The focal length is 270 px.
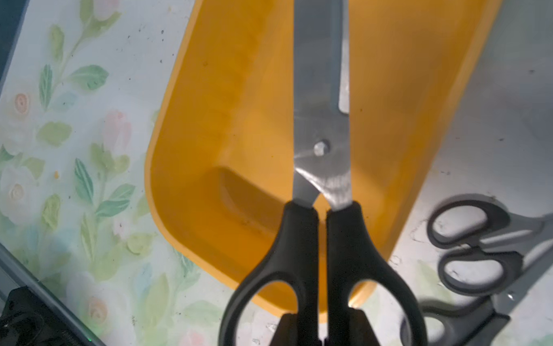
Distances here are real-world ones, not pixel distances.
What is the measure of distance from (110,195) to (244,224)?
0.164 m

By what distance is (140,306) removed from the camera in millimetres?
294

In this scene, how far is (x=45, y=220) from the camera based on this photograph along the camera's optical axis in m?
0.350

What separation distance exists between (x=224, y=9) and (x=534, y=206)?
0.244 metres

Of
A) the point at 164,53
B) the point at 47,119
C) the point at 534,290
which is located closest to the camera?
the point at 534,290

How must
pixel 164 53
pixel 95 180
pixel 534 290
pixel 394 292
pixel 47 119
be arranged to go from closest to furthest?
pixel 394 292 < pixel 534 290 < pixel 164 53 < pixel 95 180 < pixel 47 119

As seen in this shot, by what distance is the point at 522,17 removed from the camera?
15.9 cm

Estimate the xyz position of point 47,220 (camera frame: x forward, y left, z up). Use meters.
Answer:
(0.349, 0.252, -0.049)

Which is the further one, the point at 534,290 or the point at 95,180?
the point at 95,180

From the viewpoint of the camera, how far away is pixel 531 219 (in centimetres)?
15.7

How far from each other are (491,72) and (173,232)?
9.35 inches

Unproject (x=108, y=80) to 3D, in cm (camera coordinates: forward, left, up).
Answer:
(31.3, 17.2, 9.1)

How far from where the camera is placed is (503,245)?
0.164 metres

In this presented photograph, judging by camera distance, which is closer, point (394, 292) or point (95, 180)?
point (394, 292)

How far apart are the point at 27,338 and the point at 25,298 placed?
41mm

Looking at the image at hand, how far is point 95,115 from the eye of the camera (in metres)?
0.321

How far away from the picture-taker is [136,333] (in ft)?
0.971

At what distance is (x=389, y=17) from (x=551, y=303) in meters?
0.214

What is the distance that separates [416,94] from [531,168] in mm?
88

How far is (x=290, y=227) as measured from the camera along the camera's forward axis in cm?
8.7

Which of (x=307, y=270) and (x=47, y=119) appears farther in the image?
(x=47, y=119)

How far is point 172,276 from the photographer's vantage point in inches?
10.94

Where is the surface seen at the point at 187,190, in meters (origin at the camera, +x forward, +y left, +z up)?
(0.226, 0.067, -0.013)
